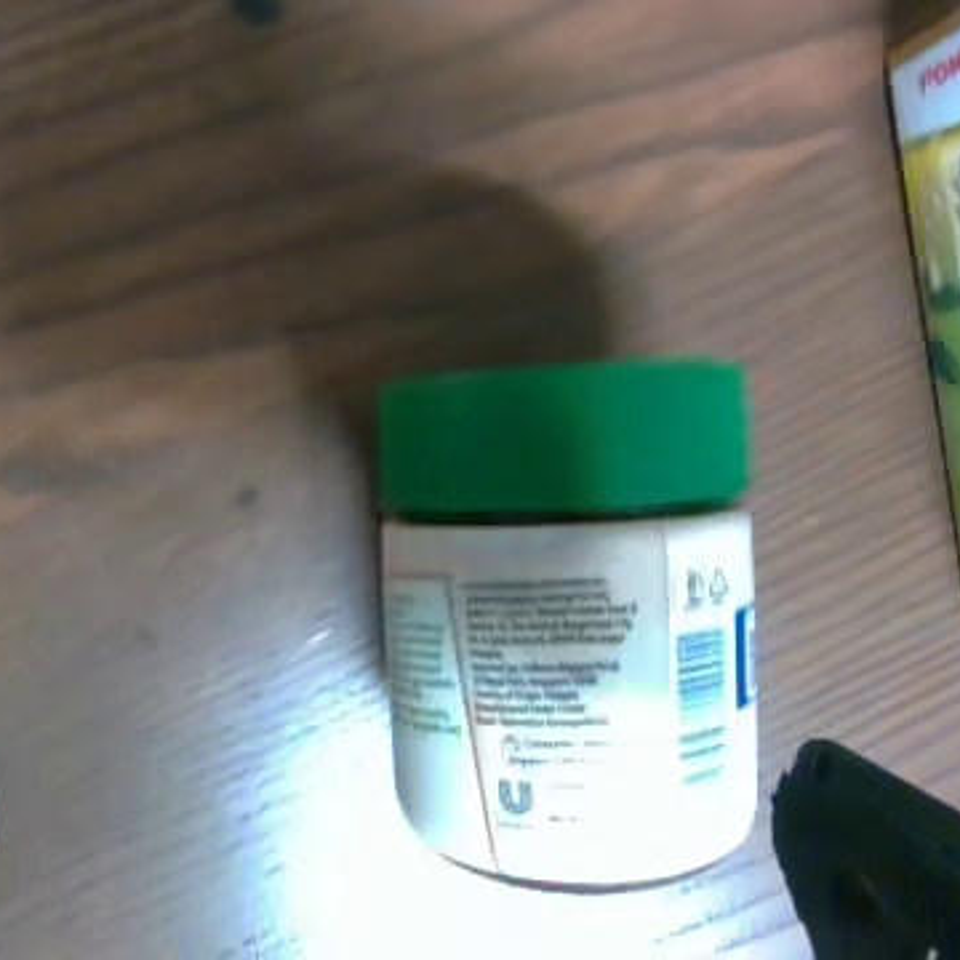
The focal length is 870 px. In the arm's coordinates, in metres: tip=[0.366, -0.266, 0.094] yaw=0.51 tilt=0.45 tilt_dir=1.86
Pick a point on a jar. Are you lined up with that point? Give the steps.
Jar: at (566, 665)
Spot straight below the gripper: (325, 624)
Error right in the picture ~ 0.034 m
Error up in the picture ~ 0.005 m (measured in the arm's xy plane; from this camera angle, the point appears below the landing spot)
Picture right, in the arm's axes = (cos(yaw), sin(yaw)) = (cos(0.51), sin(0.51)) = (0.873, 0.488)
Picture up, in the arm's axes = (-sin(yaw), cos(yaw)) = (-0.488, 0.873)
Move = error right * picture right + error up * picture up = 0.034 * (0.873, 0.488) + 0.005 * (-0.488, 0.873) = (0.027, 0.021) m
Target = tip + move = (0.366, -0.266) + (0.027, 0.021) = (0.393, -0.245) m
Length of the move = sqrt(0.027**2 + 0.021**2) = 0.034 m
Lined up (within 0.02 m)? 0.034 >= 0.02, so no
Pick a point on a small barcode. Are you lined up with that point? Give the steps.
Small barcode: at (708, 654)
Spot straight below the gripper: (325, 624)
Error right in the picture ~ 0.057 m
Error up in the picture ~ 0.006 m (measured in the arm's xy plane; from this camera angle, the point appears below the landing spot)
Picture right, in the arm's axes = (cos(yaw), sin(yaw)) = (cos(0.51), sin(0.51)) = (0.873, 0.488)
Picture up, in the arm's axes = (-sin(yaw), cos(yaw)) = (-0.488, 0.873)
Move = error right * picture right + error up * picture up = 0.057 * (0.873, 0.488) + 0.006 * (-0.488, 0.873) = (0.047, 0.033) m
Target = tip + move = (0.366, -0.266) + (0.047, 0.033) = (0.413, -0.233) m
Length of the move = sqrt(0.047**2 + 0.033**2) = 0.057 m
Lined up (within 0.02 m)? 0.057 >= 0.02, so no
